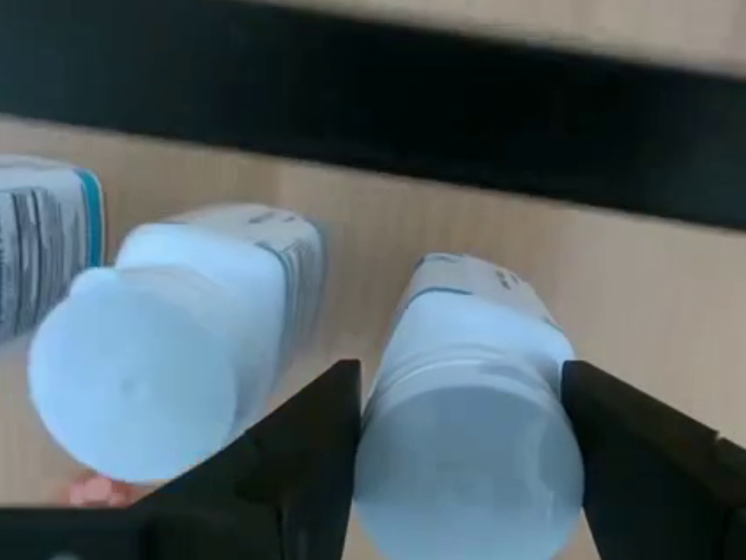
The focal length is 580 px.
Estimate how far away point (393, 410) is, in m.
0.091
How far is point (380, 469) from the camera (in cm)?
9.2
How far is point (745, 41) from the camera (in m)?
0.205
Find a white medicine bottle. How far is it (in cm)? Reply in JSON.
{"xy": [469, 481], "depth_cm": 9.1}
